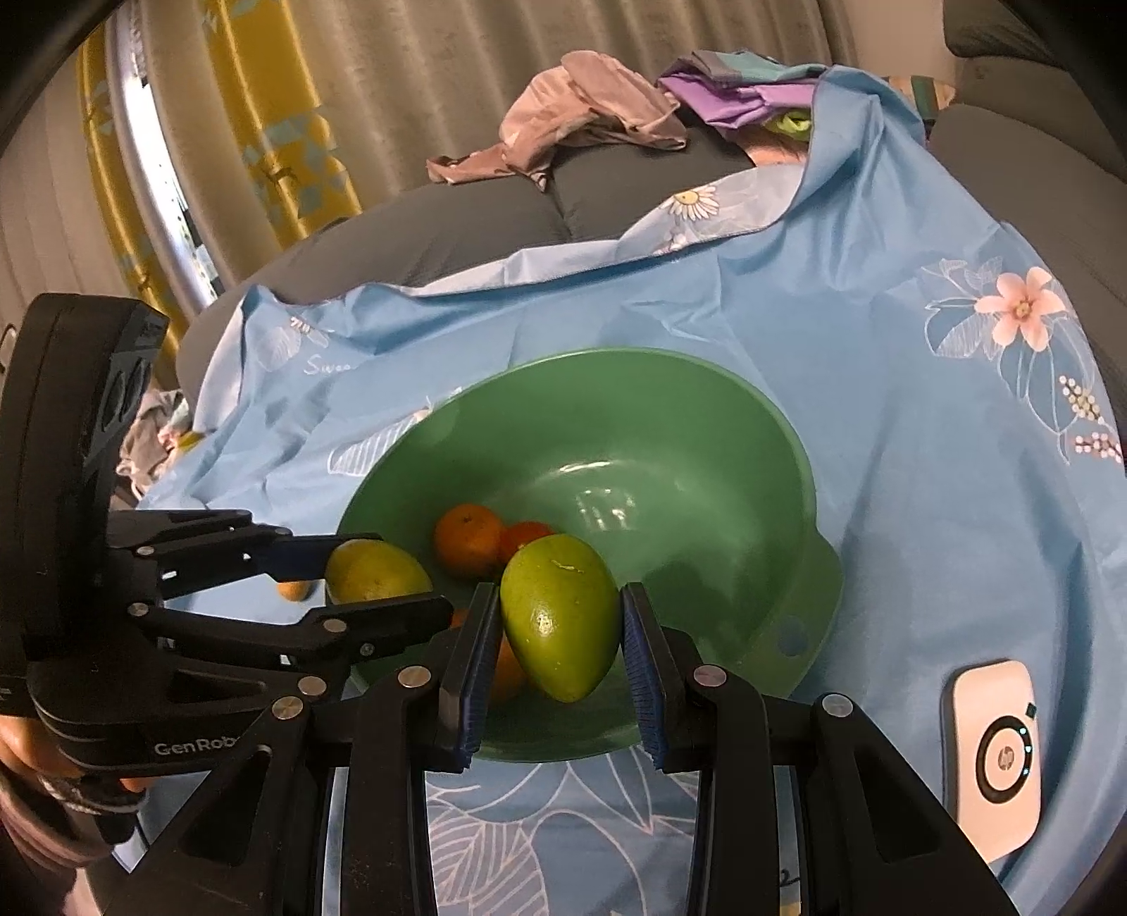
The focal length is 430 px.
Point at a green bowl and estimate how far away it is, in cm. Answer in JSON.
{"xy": [655, 456], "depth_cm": 24.0}
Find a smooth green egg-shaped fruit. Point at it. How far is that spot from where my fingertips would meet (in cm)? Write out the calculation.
Where the fingertips would meet: at (565, 602), depth ≈ 12.9 cm
Smooth green egg-shaped fruit: at (561, 611), depth ≈ 9.9 cm
Ahead = object depth - fingertip depth = 9.9 - 12.9 = -3.0 cm
Right of the fingertips ≈ -0.1 cm
Down from the fingertips ≈ -0.6 cm
Straight-line distance = sqrt(ahead^2 + right^2 + down^2) = sqrt((-3.0)^2 + (-0.1)^2 + (-0.6)^2) = 3.1 cm
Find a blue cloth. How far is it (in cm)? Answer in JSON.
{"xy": [870, 338], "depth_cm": 31.5}
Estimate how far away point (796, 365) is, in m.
0.308
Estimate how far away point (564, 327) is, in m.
0.423
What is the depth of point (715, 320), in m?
0.370
